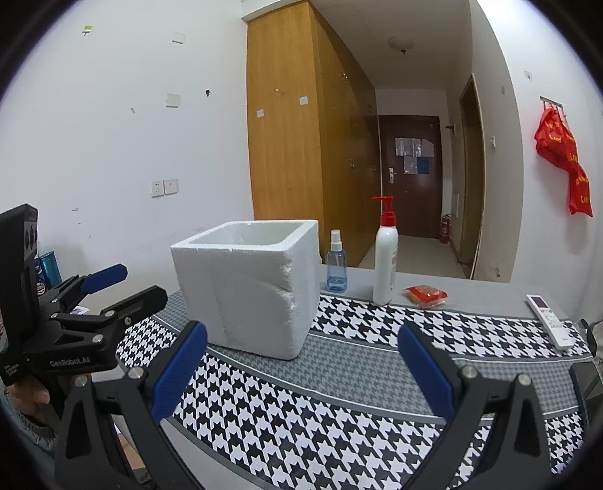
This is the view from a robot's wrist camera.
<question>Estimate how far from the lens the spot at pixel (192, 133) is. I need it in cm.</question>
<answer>about 113.3 cm</answer>
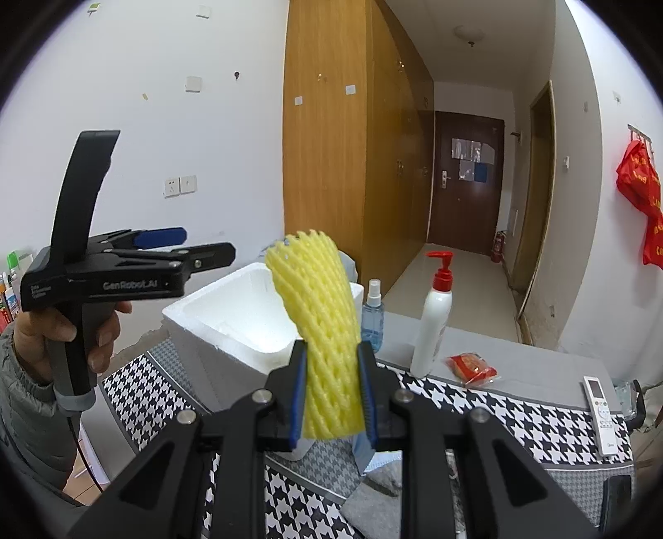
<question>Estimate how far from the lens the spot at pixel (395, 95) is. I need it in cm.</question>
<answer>about 145.5 cm</answer>
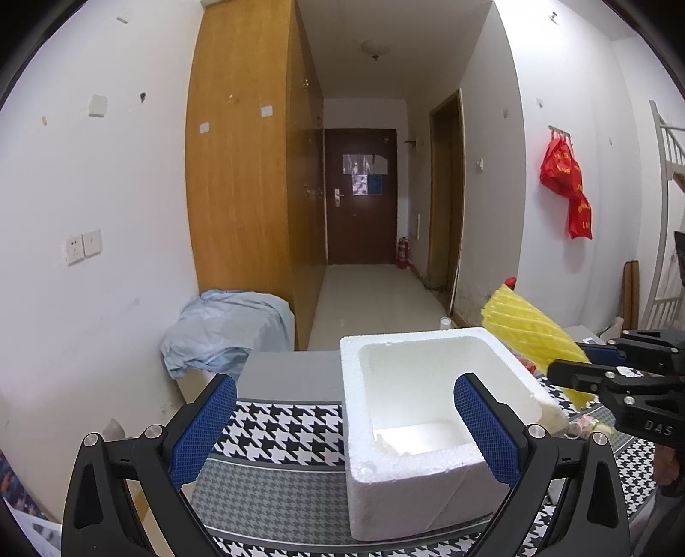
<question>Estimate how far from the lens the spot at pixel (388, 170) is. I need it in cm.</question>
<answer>about 341.9 cm</answer>
